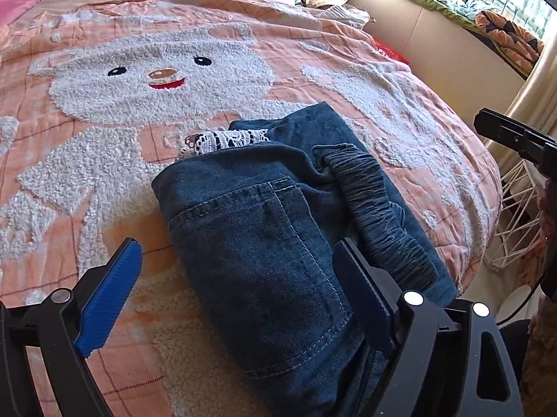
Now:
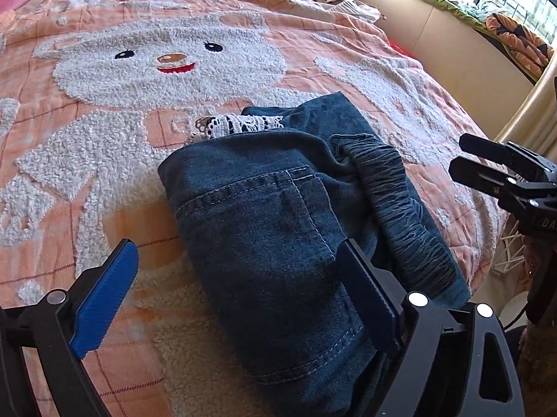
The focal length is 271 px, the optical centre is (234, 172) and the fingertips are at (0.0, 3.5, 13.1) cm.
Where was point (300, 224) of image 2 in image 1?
[281, 231]
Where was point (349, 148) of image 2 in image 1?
[329, 158]
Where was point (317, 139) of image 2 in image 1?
[298, 151]
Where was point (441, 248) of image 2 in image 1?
[420, 249]
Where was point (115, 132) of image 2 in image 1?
[110, 148]
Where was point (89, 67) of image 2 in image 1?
[83, 84]
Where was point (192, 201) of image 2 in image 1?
[183, 213]
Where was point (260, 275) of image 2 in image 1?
[246, 279]
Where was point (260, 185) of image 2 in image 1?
[244, 197]
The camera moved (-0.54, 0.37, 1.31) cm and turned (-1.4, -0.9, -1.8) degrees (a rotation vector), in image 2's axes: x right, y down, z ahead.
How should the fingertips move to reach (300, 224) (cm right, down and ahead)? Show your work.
Same point in image 1: (281, 231)
Lens distortion: small
Corrected for the turn = (281, 231) rotated by (1.4, 0.9, 1.8) degrees = (283, 226)
Disparity in x = 283 - 300 = -17 px
Pixels from centre = 283 - 234 = 49 px
Depth = (focal length * move right - pixels from centre * move ahead) / disparity = (271 * (-0.54) - 49 * 1.31) / (-17) = (-146.34 - 64.19) / (-17) = -210.53 / (-17) = 12.4 cm
Right of the camera = (x - centre x) * depth / focal length = (300 - 234) * 12.4 / 271 = 3.0 cm
Down from the camera = (y - centre y) * depth / focal length = (224 - 172) * 12.4 / 271 = 2.4 cm
Offset = (right, down, depth) - fingertips = (3.0, 2.4, 12.4) - (0.0, 3.5, 13.1) = (3.0, -1.1, -0.7) cm
Between the fingers? maybe
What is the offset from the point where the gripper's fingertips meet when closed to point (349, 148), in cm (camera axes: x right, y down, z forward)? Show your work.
Same point in image 1: (329, 158)
Lens distortion: too large to triangulate
Estimated depth: about 15.6 cm
Right of the camera: about 7.1 cm
Down from the camera: about -1.5 cm
Offset = (right, down, depth) - fingertips = (7.1, -1.5, 15.6) - (0.0, 3.5, 13.1) = (7.1, -5.0, 2.5) cm
Between the fingers? no
